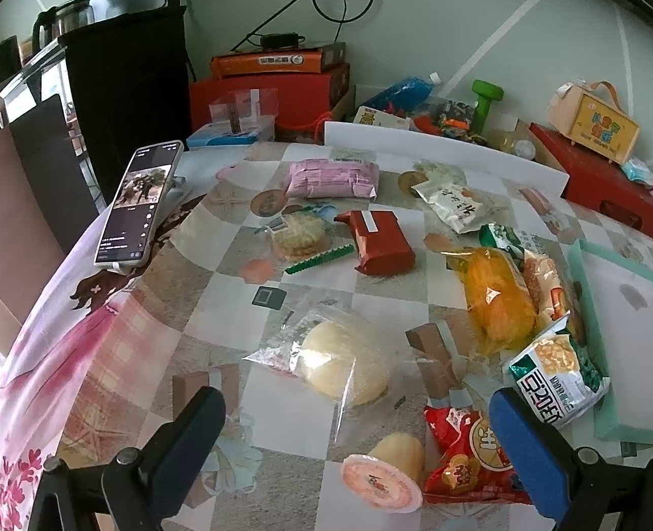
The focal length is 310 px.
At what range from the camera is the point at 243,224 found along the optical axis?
31.4 cm

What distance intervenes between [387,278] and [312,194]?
0.434ft

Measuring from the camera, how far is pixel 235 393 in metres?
0.192

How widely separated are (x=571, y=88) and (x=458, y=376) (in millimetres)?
714

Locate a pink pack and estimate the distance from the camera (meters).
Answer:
(332, 178), 0.326 meters

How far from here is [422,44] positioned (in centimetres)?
55.8

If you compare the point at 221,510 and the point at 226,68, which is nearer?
the point at 221,510

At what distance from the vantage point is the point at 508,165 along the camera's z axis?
41.2cm

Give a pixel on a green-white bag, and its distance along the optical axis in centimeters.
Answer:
[560, 383], 15.1 centimeters

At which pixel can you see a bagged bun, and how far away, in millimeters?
(342, 358), 160 millimeters

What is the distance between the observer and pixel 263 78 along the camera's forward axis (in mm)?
518

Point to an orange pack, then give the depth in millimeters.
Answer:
[499, 297], 197 millimeters

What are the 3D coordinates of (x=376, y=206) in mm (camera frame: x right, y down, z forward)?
(54, -66, 341)

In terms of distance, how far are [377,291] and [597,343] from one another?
20.5 cm

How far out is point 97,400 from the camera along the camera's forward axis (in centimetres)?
14.6

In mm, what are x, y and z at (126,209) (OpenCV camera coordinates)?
(-225, -69, 295)

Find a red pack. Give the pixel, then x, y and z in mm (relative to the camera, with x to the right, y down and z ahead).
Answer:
(383, 241), at (48, -20, 261)

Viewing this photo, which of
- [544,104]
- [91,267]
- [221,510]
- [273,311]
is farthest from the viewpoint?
[544,104]

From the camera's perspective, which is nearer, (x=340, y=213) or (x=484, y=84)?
(x=340, y=213)

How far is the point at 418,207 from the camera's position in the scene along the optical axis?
0.341 metres

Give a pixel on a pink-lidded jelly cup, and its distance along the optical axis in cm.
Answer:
[383, 480], 13.1 cm

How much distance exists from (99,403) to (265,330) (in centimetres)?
13.6

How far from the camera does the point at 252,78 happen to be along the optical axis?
1.711 feet
